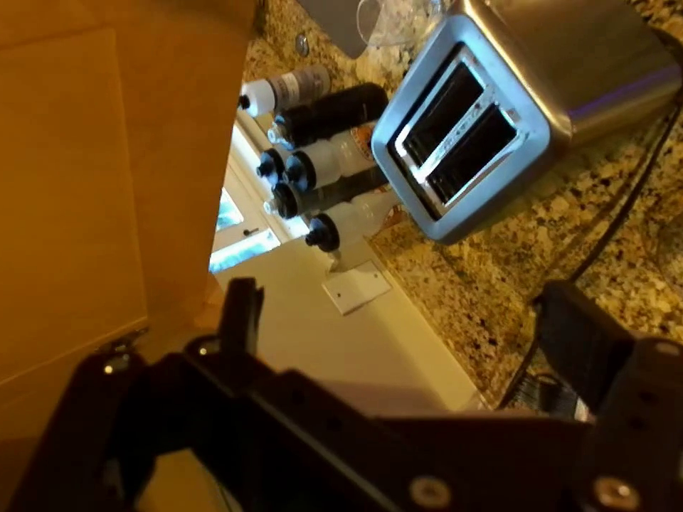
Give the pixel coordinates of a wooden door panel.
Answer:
(0, 185)

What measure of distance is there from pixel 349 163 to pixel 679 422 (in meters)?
0.810

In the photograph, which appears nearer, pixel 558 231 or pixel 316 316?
pixel 558 231

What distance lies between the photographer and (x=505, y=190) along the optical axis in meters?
0.538

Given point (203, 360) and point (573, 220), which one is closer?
point (203, 360)

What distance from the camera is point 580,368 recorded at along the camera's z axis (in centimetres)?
14.1

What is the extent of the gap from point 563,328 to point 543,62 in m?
0.412

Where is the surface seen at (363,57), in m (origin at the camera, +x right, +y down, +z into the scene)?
(0.039, -0.357, 0.945)

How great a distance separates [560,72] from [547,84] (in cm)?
2.2

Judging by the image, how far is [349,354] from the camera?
868 millimetres

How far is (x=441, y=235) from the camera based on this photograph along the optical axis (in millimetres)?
645

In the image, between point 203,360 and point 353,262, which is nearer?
point 203,360

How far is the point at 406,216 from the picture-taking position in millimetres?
933

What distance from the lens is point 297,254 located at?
0.941 metres

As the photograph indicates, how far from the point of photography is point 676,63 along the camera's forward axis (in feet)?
1.792

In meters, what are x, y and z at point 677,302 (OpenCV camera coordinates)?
(0.402, 0.056, 0.661)

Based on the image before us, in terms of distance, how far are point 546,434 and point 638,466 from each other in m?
0.019

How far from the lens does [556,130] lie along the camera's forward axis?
479 millimetres
